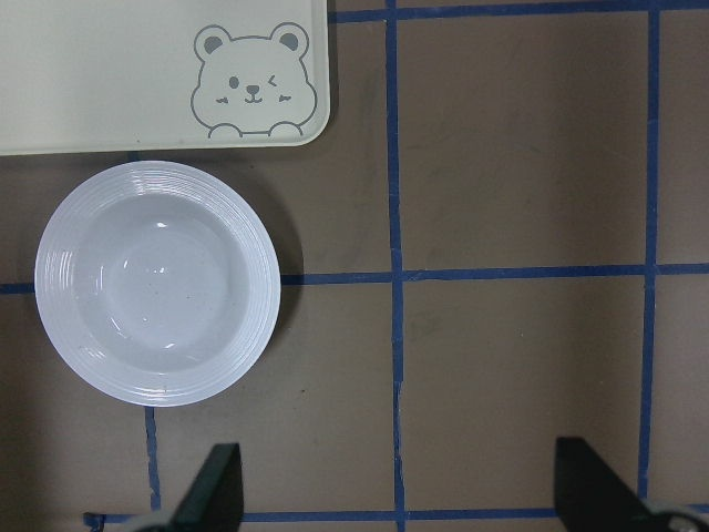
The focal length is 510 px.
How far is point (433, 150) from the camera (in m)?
0.475
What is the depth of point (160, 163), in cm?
44.7
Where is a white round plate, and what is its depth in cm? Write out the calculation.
Pixel: (155, 297)
Opposite edges: (34, 284), (280, 284)
Size in pixels = 280 - 34 = 246 px
Physical size: about 22.2 cm
Distance from the camera = focal length * physical size / size in pixels = 510 * 22.2 / 246 = 46.0 cm
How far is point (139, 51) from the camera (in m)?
0.469
